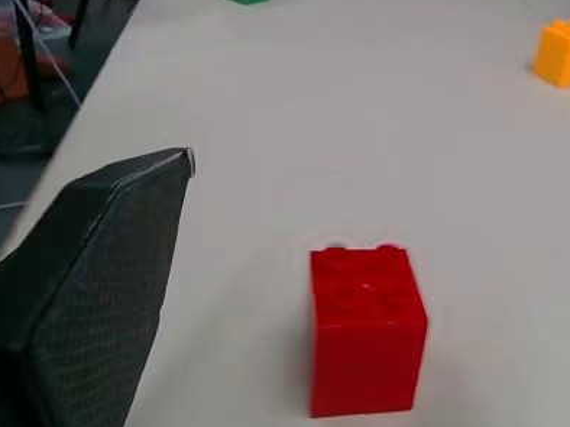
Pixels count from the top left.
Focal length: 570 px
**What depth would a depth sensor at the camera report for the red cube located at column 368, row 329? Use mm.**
around 157 millimeters

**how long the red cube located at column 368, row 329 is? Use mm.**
around 49 millimeters

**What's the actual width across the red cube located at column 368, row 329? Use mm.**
around 32 millimeters

